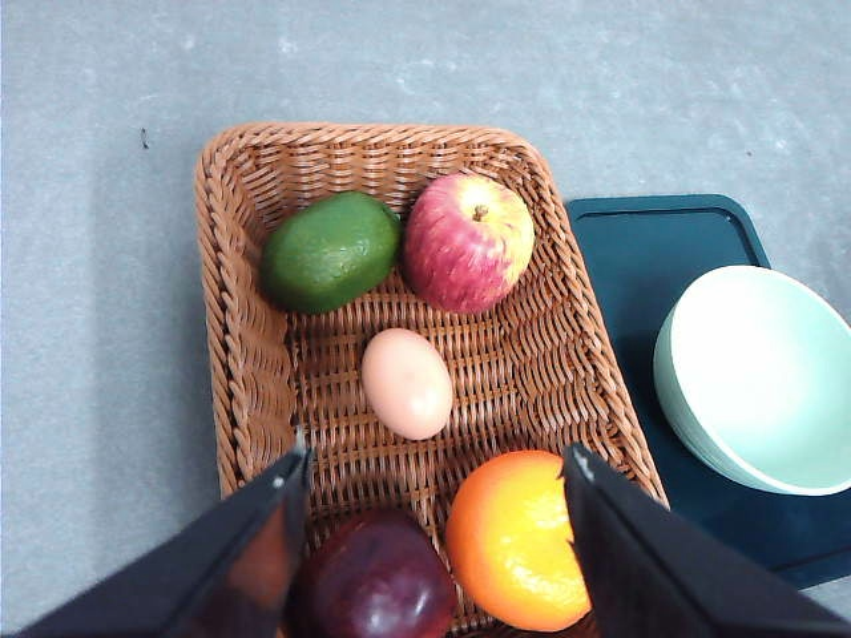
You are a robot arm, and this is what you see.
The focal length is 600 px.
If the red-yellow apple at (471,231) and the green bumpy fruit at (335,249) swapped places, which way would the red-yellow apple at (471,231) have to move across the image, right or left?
left

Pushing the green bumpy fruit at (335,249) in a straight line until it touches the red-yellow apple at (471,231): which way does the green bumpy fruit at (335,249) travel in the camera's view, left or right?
right

